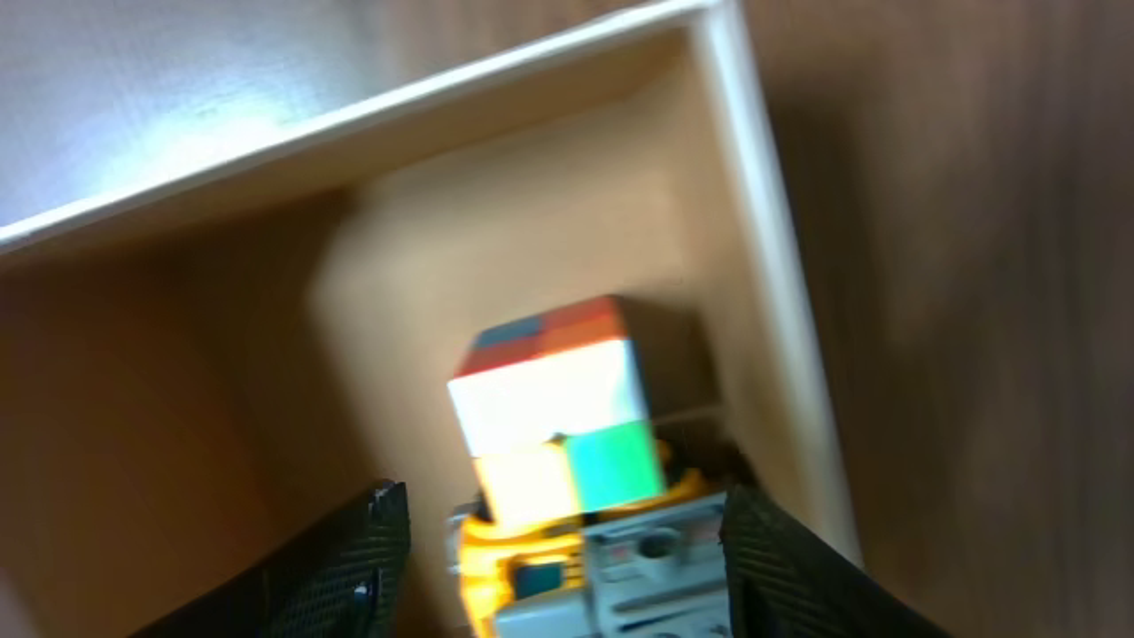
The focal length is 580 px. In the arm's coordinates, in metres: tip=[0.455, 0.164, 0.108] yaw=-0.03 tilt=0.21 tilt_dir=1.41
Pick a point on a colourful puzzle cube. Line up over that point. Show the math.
Colourful puzzle cube: at (544, 387)
Going straight down, the gripper lands at: (555, 382)
Error right in the image: about -0.003 m
Error up in the image: about -0.002 m
Image right, in the arm's axes = (cos(yaw), sin(yaw)) = (cos(-0.03), sin(-0.03)) = (1.000, -0.030)
Image up, in the arm's axes = (-sin(yaw), cos(yaw)) = (0.030, 1.000)
Move = error right * image right + error up * image up = -0.003 * (1.000, -0.030) + (-0.002) * (0.030, 1.000) = (-0.003, -0.002) m
Goal = tip + move = (0.455, 0.164) + (-0.003, -0.002) = (0.452, 0.162) m
Length of the move = sqrt((-0.003)^2 + (-0.002)^2) = 0.004 m
Already lined up (within 0.02 m)? 0.004 < 0.02, so yes
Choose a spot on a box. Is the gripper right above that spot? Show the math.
Box: at (250, 302)
Going straight down, the gripper lands at: (555, 382)
Error right in the image: about -0.111 m
Error up in the image: about 0.014 m
Image right, in the arm's axes = (cos(yaw), sin(yaw)) = (cos(-0.03), sin(-0.03)) = (1.000, -0.030)
Image up, in the arm's axes = (-sin(yaw), cos(yaw)) = (0.030, 1.000)
Move = error right * image right + error up * image up = -0.111 * (1.000, -0.030) + 0.014 * (0.030, 1.000) = (-0.111, 0.017) m
Goal = tip + move = (0.455, 0.164) + (-0.111, 0.017) = (0.344, 0.181) m
Length of the move = sqrt((-0.111)^2 + 0.017^2) = 0.112 m
Lined up (within 0.02 m)? 0.112 >= 0.02, so no
